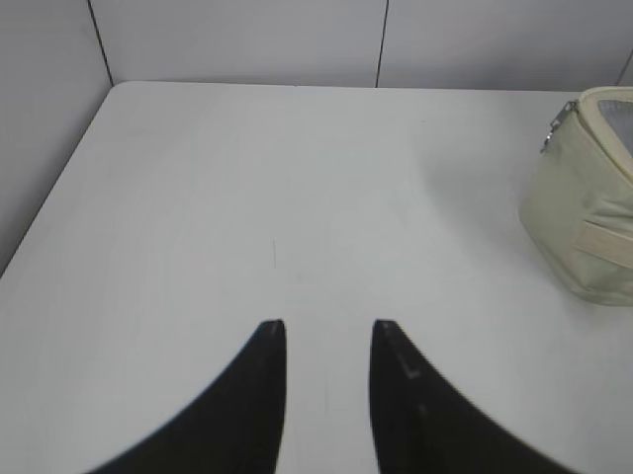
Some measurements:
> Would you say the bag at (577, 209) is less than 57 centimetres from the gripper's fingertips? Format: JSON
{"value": true}
